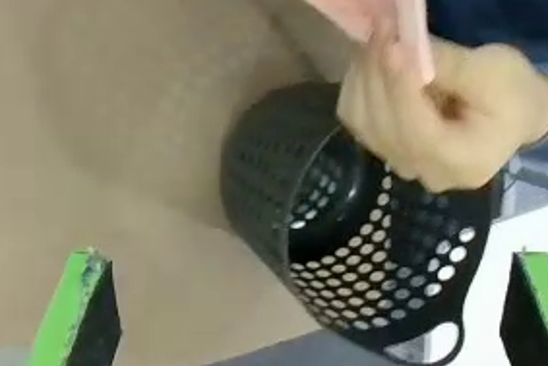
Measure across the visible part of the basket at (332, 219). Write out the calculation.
True size ≈ 28.2 cm
Edge pixels: (223, 151), (471, 279)
Apparent size = √((471 - 223)² + (279 - 151)²) = 279 px
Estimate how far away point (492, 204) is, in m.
0.681
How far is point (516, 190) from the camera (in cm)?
103.3
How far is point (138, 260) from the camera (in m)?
0.702
